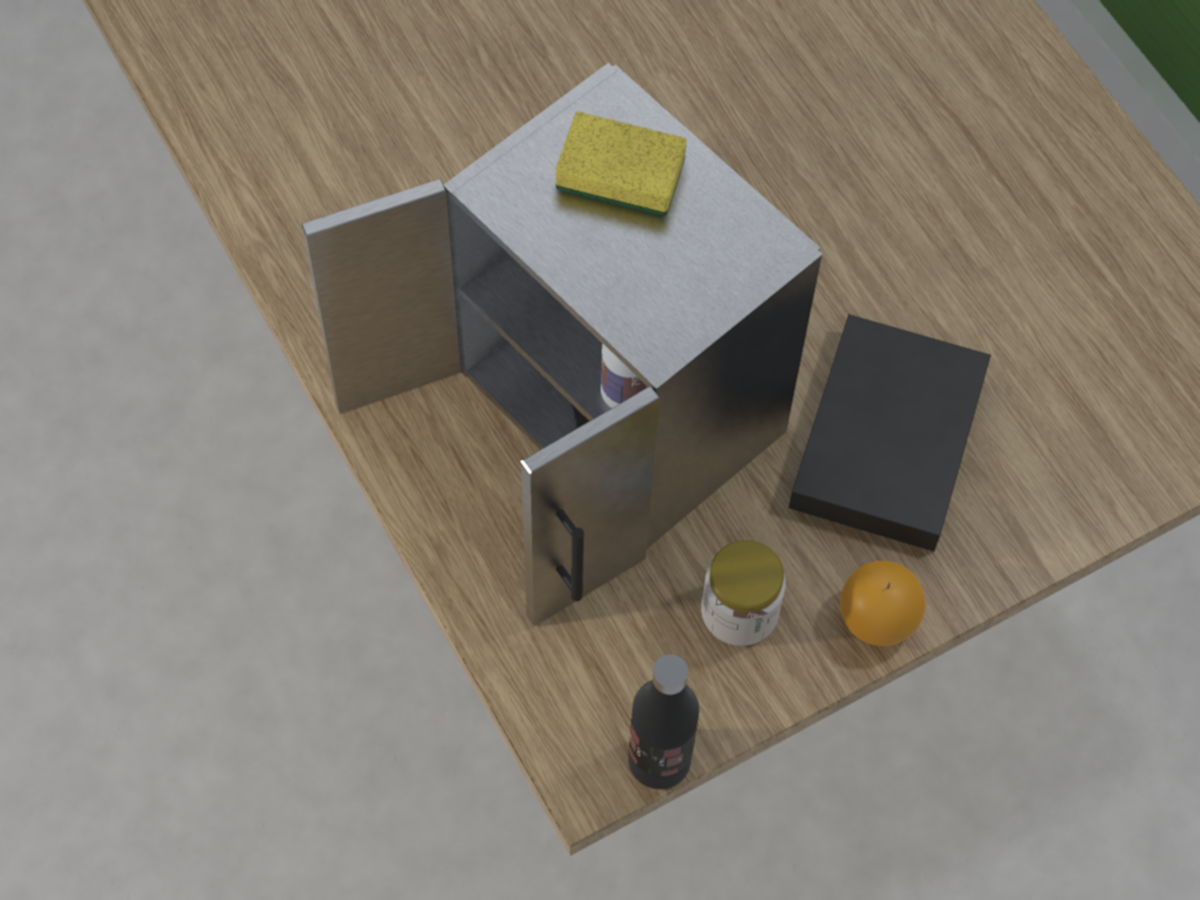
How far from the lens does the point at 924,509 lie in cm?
217.7

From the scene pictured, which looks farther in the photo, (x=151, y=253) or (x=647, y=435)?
(x=151, y=253)

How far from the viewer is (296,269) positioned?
233.5cm

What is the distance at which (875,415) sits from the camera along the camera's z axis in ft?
7.29

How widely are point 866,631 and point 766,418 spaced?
233mm

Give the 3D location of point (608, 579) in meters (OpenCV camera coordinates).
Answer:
(0.008, 0.127, 2.172)

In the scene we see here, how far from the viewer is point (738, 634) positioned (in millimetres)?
2120

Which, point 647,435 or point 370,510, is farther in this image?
point 370,510

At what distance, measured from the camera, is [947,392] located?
2.24 meters

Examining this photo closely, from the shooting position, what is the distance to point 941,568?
219.2 cm

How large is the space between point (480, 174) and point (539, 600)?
0.41 metres

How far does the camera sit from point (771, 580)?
81.90 inches

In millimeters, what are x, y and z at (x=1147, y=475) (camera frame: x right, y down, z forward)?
(554, 26, 2242)

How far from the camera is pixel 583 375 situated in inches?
81.98

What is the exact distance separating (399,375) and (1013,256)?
2.186ft

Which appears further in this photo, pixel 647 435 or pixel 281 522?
pixel 281 522

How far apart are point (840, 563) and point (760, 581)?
0.14 m

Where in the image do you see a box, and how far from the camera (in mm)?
(890, 432), 2215 mm

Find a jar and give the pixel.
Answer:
(743, 593)
